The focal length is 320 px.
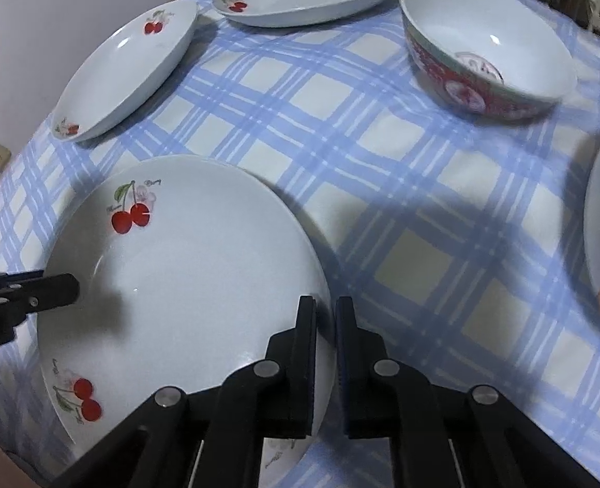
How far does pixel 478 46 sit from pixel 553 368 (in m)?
0.206

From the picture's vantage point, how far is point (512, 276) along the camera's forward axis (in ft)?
0.410

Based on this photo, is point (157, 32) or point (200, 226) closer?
point (200, 226)

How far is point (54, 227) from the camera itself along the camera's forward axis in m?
0.213

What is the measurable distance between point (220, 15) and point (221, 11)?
2.23 inches

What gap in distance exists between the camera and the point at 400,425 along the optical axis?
6.0 centimetres

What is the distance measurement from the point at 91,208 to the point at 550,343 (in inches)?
10.38

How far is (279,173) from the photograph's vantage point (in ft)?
0.564

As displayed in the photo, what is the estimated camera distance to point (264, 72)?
201 millimetres

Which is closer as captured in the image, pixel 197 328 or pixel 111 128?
pixel 197 328

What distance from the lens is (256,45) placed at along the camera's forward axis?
0.219 metres

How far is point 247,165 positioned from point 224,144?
1.03 inches

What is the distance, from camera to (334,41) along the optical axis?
0.197 meters

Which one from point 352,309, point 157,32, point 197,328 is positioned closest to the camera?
point 352,309

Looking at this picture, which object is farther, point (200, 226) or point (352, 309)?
point (200, 226)

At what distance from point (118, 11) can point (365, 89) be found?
115.7 centimetres

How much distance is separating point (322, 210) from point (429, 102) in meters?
0.094

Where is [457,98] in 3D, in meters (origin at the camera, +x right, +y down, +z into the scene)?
(0.081, -0.075, 0.139)

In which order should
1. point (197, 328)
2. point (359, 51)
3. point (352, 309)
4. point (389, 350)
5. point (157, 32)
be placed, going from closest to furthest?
point (352, 309) < point (389, 350) < point (197, 328) < point (359, 51) < point (157, 32)

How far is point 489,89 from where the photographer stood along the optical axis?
0.116m

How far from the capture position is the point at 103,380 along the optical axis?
155 mm

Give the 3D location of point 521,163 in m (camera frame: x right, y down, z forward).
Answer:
(0.118, -0.042, 0.137)

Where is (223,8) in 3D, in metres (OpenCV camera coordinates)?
(-0.077, -0.218, 0.234)
